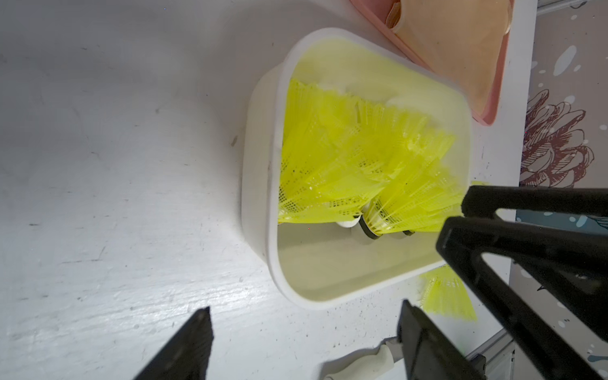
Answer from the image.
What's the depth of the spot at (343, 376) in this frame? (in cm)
Depth: 27.6 cm.
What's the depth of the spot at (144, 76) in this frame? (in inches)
6.1 in from the camera.
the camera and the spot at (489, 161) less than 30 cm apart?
no
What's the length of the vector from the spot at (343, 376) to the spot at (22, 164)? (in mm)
~287 mm
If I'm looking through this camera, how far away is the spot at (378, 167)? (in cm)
Around 20.6 cm.
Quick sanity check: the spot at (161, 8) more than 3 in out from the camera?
yes
